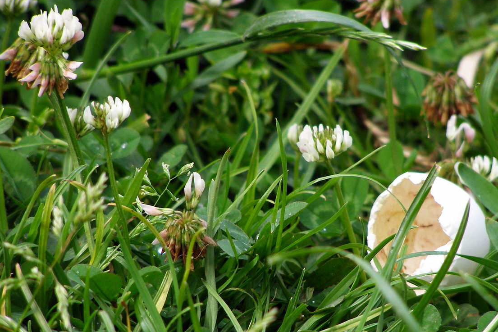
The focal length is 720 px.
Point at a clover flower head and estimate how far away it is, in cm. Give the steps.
Position in the image: (45, 51)
Edges: (29, 88), (65, 9)
Span in the image = √((65 − 29)² + (88 − 9)²) = 87 px
True span ≈ 2.0 cm
Distance = focal length × true span / span in the image = 720 × 2.0 / 87 = 16.6 cm
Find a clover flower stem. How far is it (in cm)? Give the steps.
Position in the image: (73, 150)
Edges: (53, 88), (92, 252)
Span in the image = √((92 − 53)² + (252 − 88)²) = 169 px
True span ≈ 4.1 cm
Distance = focal length × true span / span in the image = 720 × 4.1 / 169 = 17.5 cm
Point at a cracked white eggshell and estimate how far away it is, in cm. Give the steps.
Position in the image: (429, 226)
Edges: (375, 202), (486, 252)
Span in the image = √((486 − 375)² + (252 − 202)²) = 122 px
True span ≈ 3.2 cm
Distance = focal length × true span / span in the image = 720 × 3.2 / 122 = 18.9 cm
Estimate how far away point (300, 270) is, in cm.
19.0
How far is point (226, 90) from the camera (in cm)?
24.8
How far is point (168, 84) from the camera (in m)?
0.239
